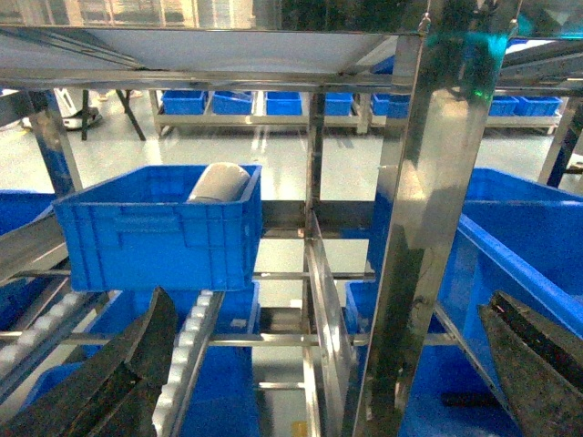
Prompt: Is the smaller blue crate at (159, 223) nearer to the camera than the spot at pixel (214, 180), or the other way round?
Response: Looks like the smaller blue crate at (159, 223).

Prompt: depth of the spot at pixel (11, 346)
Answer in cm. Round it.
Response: 51 centimetres from the camera.

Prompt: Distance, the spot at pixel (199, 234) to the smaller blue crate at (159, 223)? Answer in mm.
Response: I get 65 millimetres.

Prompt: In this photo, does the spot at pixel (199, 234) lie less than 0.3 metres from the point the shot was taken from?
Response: No.

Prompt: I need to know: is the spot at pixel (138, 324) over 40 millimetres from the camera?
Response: Yes.

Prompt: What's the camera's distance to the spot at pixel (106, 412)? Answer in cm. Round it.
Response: 7 centimetres or so.

